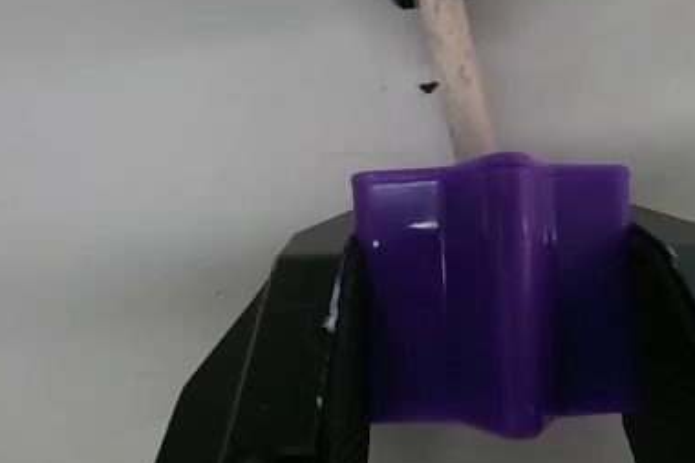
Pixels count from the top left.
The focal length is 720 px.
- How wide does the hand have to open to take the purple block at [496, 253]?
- roughly 2.8 cm
